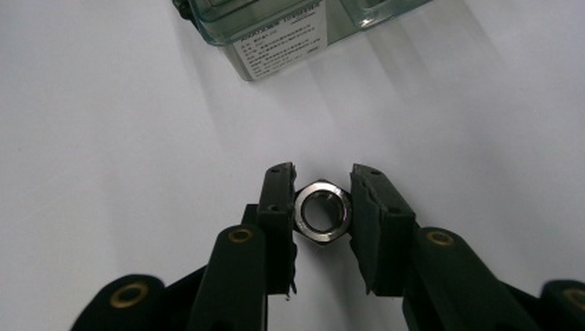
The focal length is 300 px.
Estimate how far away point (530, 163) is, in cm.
11.0
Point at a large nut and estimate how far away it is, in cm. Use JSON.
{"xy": [322, 189], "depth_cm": 8.9}
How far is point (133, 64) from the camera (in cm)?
14.9
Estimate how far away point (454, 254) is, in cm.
6.0
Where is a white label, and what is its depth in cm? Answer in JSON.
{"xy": [291, 37], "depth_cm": 11.4}
